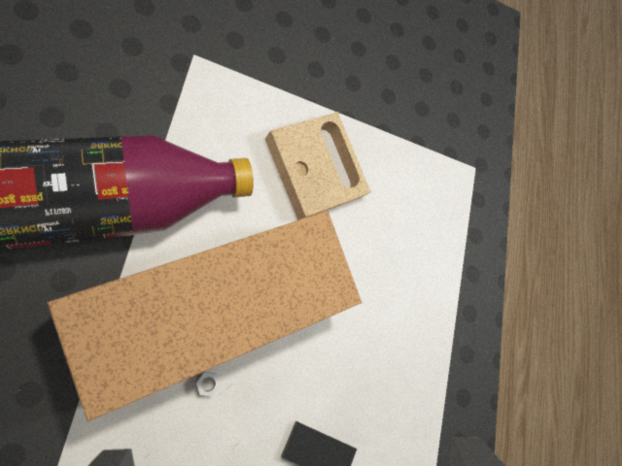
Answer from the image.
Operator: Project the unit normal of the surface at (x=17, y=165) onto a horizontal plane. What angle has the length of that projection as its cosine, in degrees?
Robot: approx. 76 degrees
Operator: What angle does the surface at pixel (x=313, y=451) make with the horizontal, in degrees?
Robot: approx. 0 degrees
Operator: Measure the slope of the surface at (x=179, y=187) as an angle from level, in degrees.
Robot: approx. 34 degrees
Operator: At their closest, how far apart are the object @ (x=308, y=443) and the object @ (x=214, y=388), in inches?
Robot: approx. 2.8 in
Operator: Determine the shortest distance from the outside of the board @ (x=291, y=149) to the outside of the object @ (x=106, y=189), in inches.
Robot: approx. 1.5 in
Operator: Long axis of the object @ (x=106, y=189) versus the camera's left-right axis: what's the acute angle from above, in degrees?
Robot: approx. 11 degrees
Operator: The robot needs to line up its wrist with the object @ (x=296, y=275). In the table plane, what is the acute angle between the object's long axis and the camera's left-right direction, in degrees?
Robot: approx. 22 degrees
